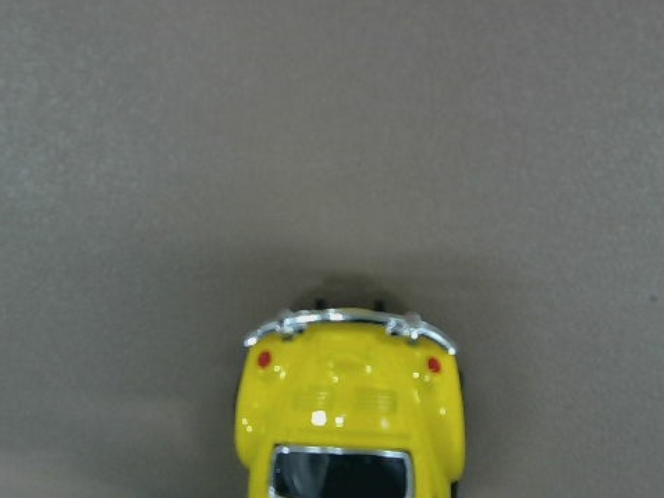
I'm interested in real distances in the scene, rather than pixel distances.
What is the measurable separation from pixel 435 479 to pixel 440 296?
0.037 meters

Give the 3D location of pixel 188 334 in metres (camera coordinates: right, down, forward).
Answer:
(-0.032, 0.019, 0.143)

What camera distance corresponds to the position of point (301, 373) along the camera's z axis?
0.390 feet

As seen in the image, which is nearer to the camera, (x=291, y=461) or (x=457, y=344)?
(x=291, y=461)

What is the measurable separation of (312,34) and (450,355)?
6.5cm

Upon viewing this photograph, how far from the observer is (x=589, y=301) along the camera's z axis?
131 mm

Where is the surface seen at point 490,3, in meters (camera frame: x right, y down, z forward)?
(0.027, -0.042, 0.110)

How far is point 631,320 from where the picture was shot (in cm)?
13.2

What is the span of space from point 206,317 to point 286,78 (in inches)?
2.17

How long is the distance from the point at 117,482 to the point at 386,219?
0.100m

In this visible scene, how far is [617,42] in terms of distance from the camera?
4.37 inches

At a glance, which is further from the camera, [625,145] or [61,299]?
[61,299]

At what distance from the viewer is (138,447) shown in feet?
0.519

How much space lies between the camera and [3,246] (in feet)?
0.453

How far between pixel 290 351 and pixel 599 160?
67mm

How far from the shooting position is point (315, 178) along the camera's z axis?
12.5 centimetres

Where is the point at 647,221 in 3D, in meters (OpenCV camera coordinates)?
(0.060, -0.005, 0.123)

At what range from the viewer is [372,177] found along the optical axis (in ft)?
0.408

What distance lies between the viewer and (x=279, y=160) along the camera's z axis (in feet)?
0.409

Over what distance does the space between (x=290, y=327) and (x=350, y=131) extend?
0.129 ft

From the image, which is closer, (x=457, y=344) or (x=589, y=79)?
(x=589, y=79)
